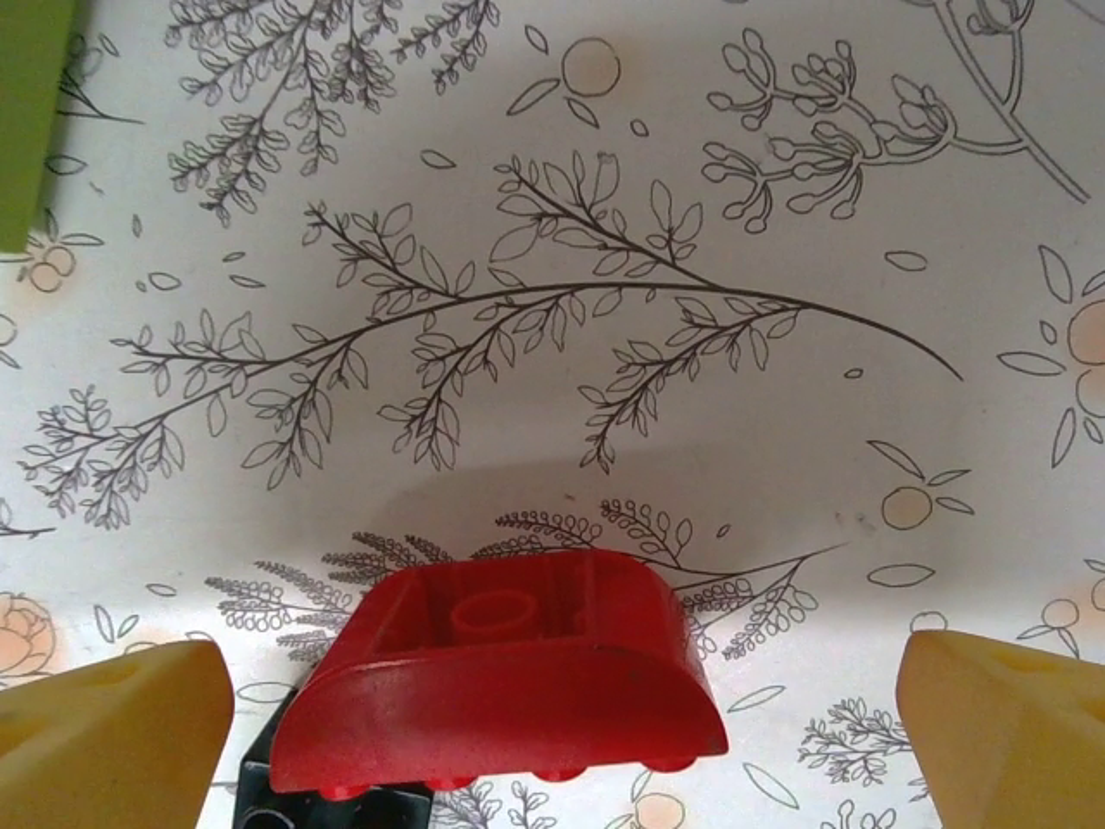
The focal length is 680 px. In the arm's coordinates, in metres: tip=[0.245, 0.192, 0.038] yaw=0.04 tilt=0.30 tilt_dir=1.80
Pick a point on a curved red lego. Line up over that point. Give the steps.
Curved red lego: pixel (510, 676)
Where the gripper would land: (566, 670)
Gap right in the image ≈ -0.007 m
Gap up in the image ≈ 0.002 m
Image right, in the arm's axes = (cos(yaw), sin(yaw)) = (cos(0.04), sin(0.04)) = (0.999, 0.040)
Image up, in the arm's axes = (-sin(yaw), cos(yaw)) = (-0.040, 0.999)
Move = gap right × image right + gap up × image up = -0.007 × (0.999, 0.040) + 0.002 × (-0.040, 0.999) = (-0.007, 0.002) m
Target = tip + move = (0.245, 0.192) + (-0.007, 0.002) = (0.238, 0.194) m
Length of the move = √((-0.007)² + 0.002²) = 0.007 m
Lined up before the move (within 0.02 m)? 0.007 < 0.02, so yes
